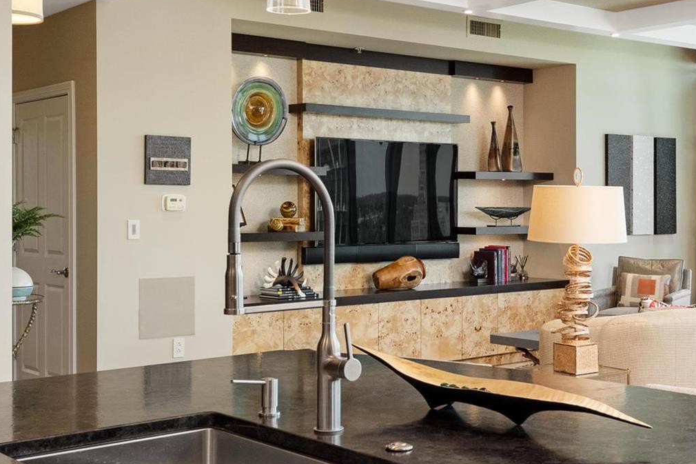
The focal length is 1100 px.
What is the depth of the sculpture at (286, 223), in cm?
800.5
